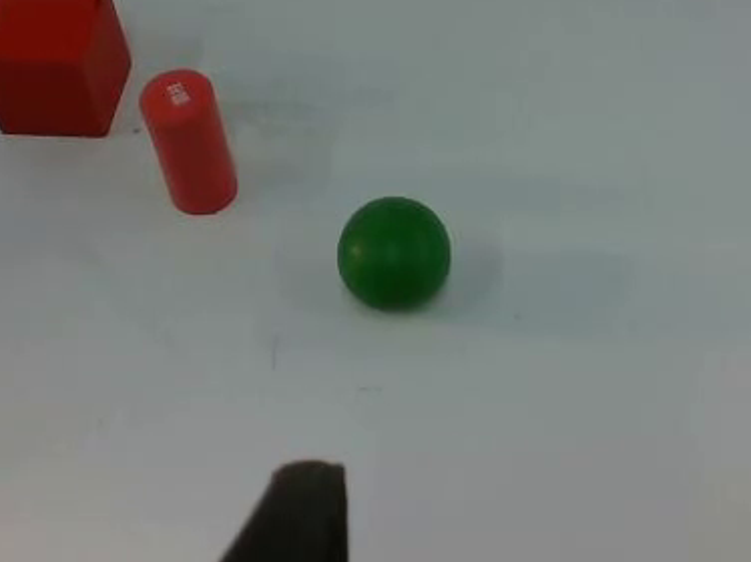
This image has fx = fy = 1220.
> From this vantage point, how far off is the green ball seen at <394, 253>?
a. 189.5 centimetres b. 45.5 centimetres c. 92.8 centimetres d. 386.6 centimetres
b. 45.5 centimetres
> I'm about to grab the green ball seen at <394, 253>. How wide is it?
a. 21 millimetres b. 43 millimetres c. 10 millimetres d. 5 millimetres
b. 43 millimetres
